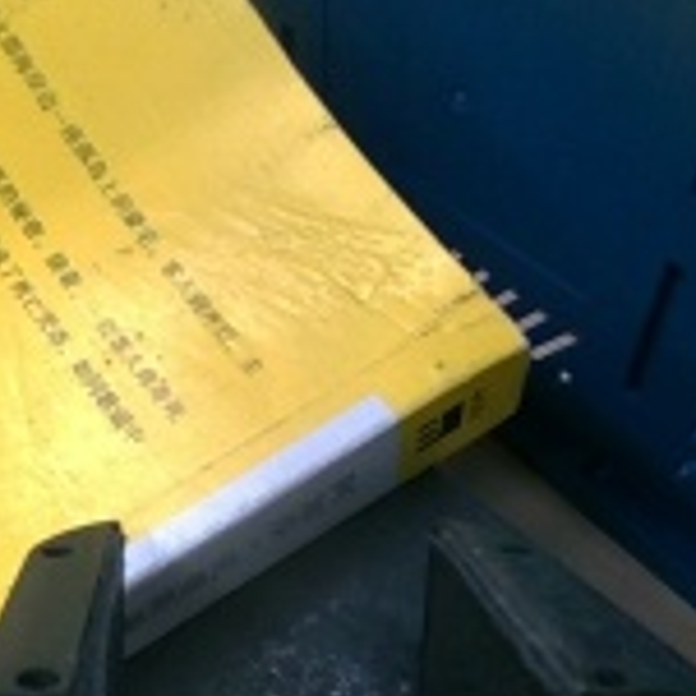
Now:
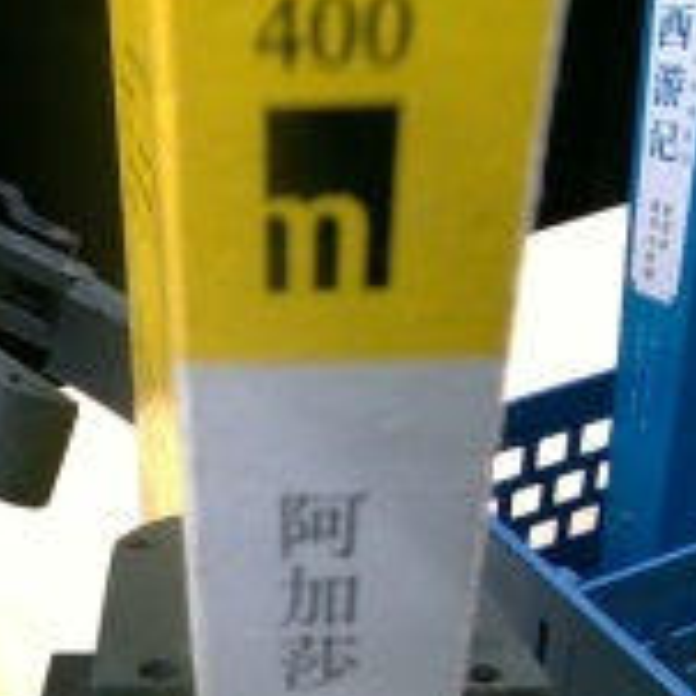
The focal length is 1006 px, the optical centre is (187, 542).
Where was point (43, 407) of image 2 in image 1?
moved
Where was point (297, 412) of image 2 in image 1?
moved
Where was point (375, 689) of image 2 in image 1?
moved
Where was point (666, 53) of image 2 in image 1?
out of view
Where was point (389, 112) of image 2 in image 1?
moved
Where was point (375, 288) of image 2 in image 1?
moved
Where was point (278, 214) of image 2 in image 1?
moved
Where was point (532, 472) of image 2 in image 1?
out of view
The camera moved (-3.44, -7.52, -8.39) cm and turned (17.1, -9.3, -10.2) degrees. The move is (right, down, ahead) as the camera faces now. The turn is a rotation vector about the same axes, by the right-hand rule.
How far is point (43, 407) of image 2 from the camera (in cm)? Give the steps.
Same point in image 1: it moved, so can't triangulate
Estimated depth ≈ 17.8 cm
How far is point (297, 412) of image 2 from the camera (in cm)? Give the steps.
Same point in image 1: it moved, so can't triangulate
Estimated depth ≈ 4.7 cm
